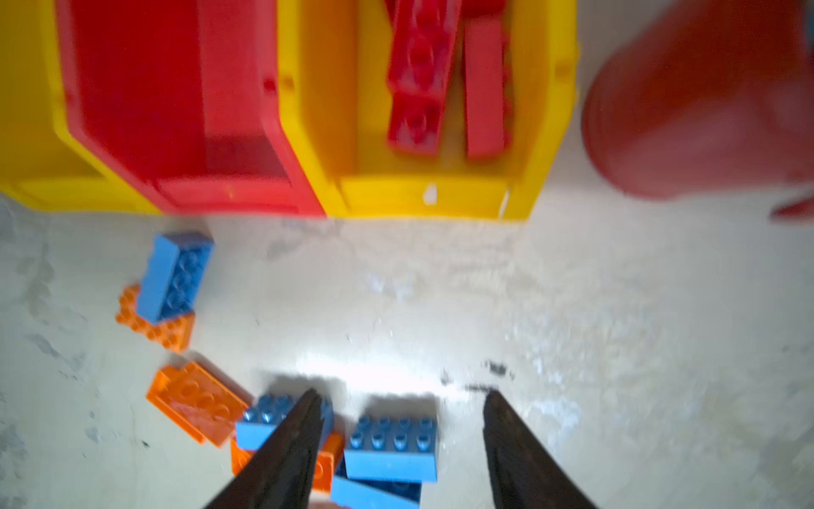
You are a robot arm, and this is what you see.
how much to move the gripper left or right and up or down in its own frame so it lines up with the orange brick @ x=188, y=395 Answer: 17.2 centimeters left, then 11.5 centimeters down
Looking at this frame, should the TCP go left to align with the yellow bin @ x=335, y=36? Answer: yes
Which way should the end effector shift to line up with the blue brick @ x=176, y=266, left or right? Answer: left
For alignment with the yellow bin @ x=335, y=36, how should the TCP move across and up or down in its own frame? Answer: 3.4 centimeters left, then 11.5 centimeters up
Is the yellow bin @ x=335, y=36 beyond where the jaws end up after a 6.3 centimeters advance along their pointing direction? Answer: yes
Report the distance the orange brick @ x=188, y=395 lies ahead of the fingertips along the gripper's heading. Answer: 9.9 centimeters
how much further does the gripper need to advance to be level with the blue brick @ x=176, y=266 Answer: 12.6 centimeters
